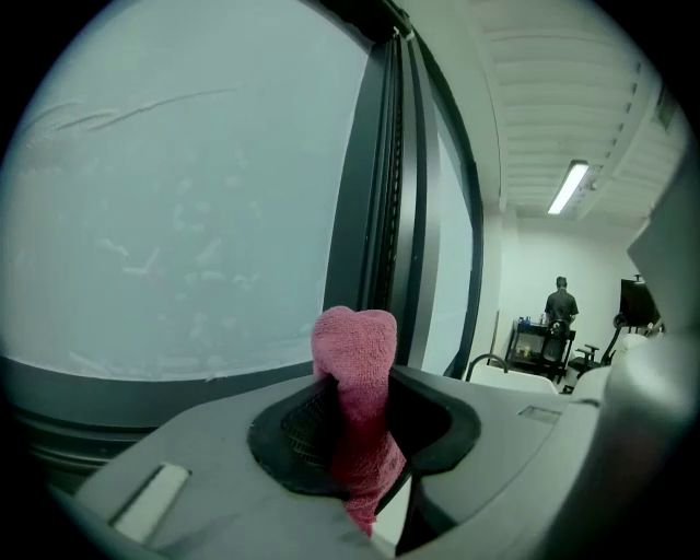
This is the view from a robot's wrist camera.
Figure out the depth difference between the spot at (208, 343) and the closer pink cloth at (356, 360)
A rough figure will do. (Use 'None' if it's out of view.)
Answer:
around 1 in
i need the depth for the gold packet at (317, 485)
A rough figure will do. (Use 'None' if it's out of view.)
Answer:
None
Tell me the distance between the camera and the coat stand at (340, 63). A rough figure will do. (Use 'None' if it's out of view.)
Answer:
None
Give me the range from the camera to the spot at (350, 197). A rough figure will do.
Answer:
around 7 in
